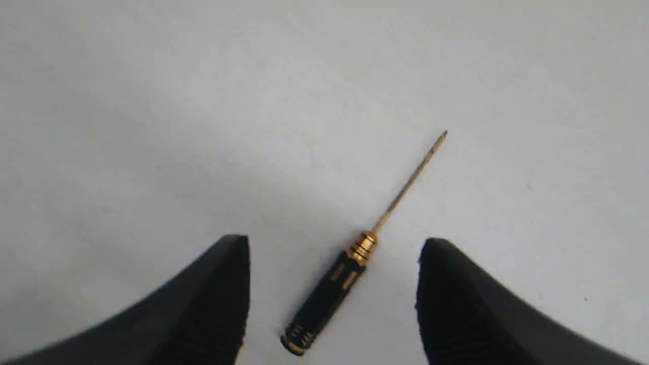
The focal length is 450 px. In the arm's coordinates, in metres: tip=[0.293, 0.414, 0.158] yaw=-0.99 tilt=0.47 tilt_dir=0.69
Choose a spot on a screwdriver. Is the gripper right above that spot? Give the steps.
Screwdriver: at (350, 268)
Spot straight below the gripper: (342, 235)
Error right in the picture ≈ 0.005 m
Error up in the picture ≈ -0.020 m
Picture right, in the arm's axes = (cos(yaw), sin(yaw)) = (cos(-0.99), sin(-0.99)) = (0.549, -0.836)
Picture up, in the arm's axes = (-sin(yaw), cos(yaw)) = (0.836, 0.549)
Move = error right × picture right + error up × picture up = 0.005 × (0.549, -0.836) + (-0.020) × (0.836, 0.549) = (-0.014, -0.015) m
Goal = tip + move = (0.293, 0.414) + (-0.014, -0.015) = (0.279, 0.399) m
Distance to move = √((-0.014)² + (-0.015)²) = 0.021 m
Lined up (within 0.02 m)? 0.021 ≥ 0.02, so no
